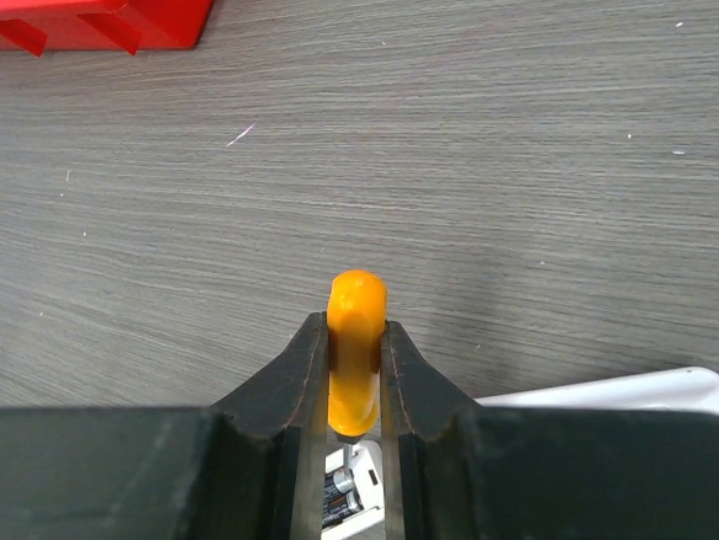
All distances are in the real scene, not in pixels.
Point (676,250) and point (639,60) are 94 mm apart.
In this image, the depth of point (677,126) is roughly 211 mm.
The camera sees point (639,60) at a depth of 225 mm.
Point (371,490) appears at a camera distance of 216 mm.
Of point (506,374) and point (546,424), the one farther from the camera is point (506,374).
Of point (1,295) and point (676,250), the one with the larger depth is point (1,295).
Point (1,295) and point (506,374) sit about 420 mm from each other.
